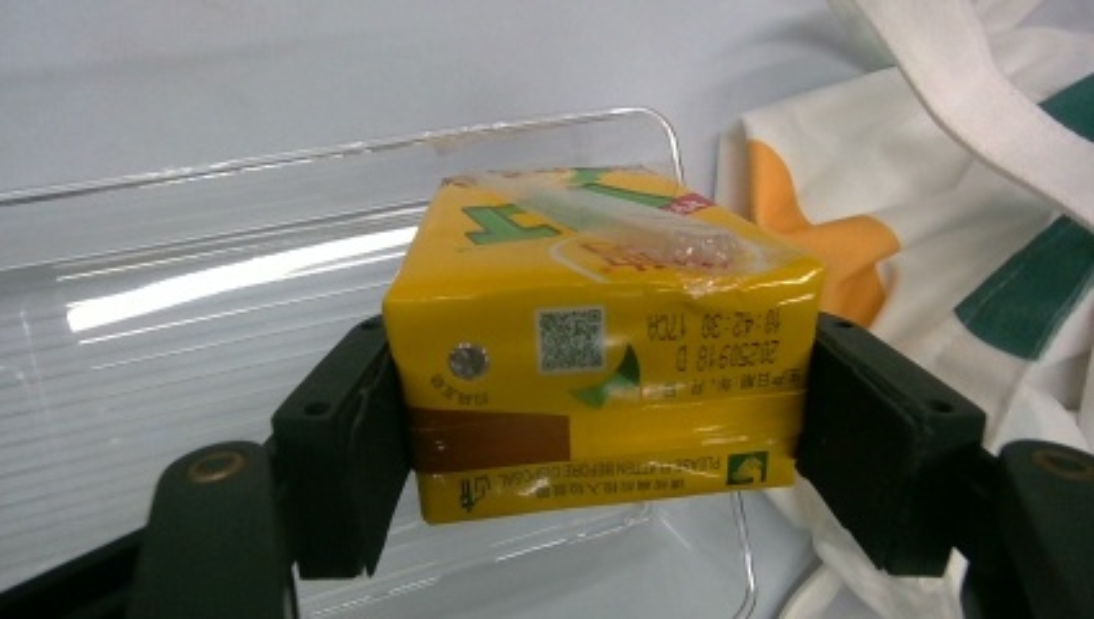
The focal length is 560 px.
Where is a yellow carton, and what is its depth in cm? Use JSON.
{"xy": [607, 362], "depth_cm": 8.1}
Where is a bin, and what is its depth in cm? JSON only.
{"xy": [194, 321], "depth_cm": 20.5}
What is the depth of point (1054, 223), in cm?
17.9
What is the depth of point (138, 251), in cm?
20.1
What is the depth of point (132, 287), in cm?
20.1
